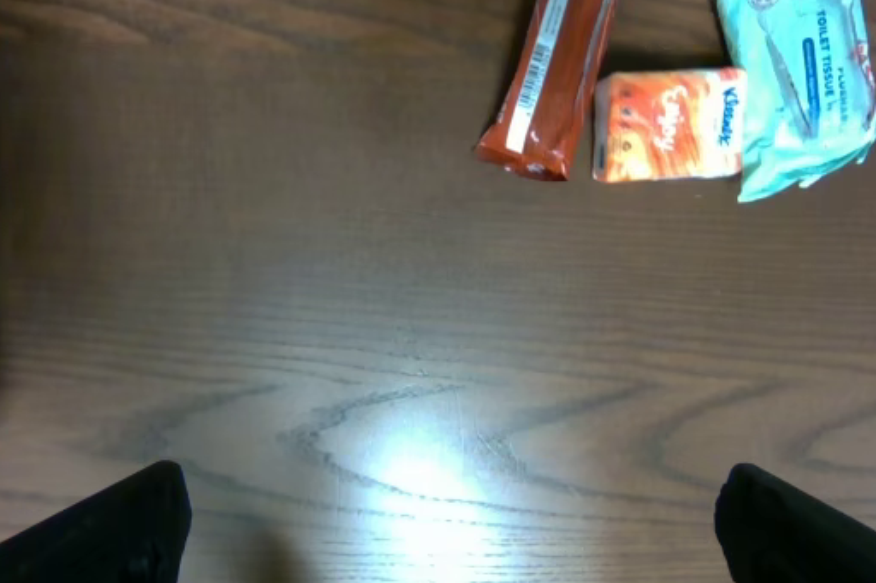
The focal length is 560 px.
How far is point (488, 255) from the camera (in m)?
0.314
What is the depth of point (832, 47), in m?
0.267
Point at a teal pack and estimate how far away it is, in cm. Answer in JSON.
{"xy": [794, 29], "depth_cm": 27.0}
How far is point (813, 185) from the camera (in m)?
0.322
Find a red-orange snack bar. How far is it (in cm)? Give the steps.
Location: (527, 142)
Endpoints: (519, 66), (592, 90)
Span in pixels = √((592 − 519)² + (90 − 66)²) = 77 px
Real span ≈ 3.8 cm
Depth = focal length × real span ÷ span in pixels = 560 × 3.8 ÷ 77 = 27.6 cm
